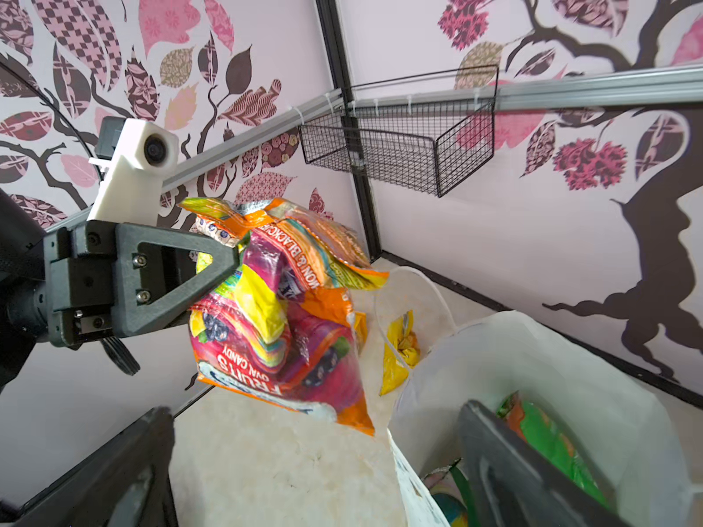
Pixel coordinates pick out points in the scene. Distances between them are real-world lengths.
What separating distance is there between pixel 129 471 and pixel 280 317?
79mm

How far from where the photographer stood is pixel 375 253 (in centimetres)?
97.5

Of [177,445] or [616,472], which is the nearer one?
[616,472]

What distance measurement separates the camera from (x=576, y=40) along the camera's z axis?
1.357 feet

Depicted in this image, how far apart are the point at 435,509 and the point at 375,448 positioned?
0.989 ft

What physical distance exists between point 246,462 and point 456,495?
1.208 feet

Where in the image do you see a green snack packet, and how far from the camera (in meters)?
(545, 438), 0.357 meters

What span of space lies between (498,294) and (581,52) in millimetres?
450

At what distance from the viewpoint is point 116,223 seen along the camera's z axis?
0.552ft

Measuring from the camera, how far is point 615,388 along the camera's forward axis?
0.982ft

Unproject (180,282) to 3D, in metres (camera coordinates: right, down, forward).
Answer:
(-0.121, 0.012, 0.195)

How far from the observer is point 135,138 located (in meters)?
0.181

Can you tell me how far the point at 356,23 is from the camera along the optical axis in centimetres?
61.1

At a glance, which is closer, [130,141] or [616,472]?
[130,141]

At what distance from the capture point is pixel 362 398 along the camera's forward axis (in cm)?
17.8

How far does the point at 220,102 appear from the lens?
557 millimetres

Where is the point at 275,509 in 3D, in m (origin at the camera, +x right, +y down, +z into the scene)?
(-0.125, 0.371, 0.480)

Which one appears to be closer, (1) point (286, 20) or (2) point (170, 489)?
(2) point (170, 489)
